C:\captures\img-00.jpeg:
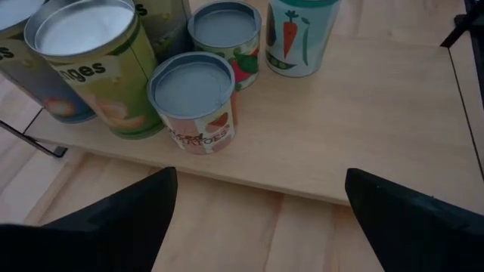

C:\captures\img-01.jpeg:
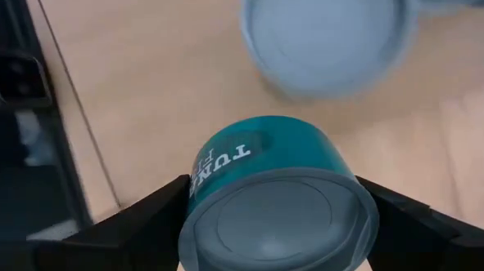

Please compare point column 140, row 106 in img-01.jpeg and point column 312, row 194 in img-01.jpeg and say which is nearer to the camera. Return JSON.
{"value": "point column 312, row 194 in img-01.jpeg"}

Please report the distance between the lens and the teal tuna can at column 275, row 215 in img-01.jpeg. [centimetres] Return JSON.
{"value_cm": 9}

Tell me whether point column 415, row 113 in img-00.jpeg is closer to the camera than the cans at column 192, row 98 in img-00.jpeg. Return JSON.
{"value": false}

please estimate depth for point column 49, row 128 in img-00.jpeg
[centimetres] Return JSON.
{"value_cm": 24}

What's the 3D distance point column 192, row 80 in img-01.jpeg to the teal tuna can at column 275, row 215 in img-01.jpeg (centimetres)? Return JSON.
{"value_cm": 13}

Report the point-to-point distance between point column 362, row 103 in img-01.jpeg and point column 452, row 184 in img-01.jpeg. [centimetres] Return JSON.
{"value_cm": 12}

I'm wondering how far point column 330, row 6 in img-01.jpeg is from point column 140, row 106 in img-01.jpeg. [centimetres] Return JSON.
{"value_cm": 15}

